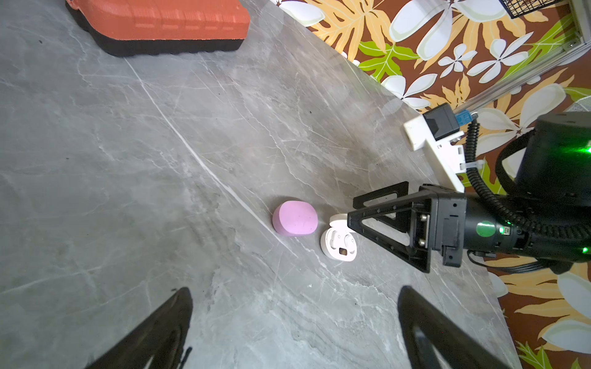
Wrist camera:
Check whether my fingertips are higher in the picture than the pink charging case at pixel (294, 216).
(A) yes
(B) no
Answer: B
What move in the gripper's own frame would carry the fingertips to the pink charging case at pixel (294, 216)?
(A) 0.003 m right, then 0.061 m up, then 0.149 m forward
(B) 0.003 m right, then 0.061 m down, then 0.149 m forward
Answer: B
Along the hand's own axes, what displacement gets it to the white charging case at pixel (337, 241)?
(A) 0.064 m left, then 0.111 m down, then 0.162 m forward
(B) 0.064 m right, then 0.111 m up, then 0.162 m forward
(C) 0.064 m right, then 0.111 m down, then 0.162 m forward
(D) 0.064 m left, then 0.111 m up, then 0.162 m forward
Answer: C
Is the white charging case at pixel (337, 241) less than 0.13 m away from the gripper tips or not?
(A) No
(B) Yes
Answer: A
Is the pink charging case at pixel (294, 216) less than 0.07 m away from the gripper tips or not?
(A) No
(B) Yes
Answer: A
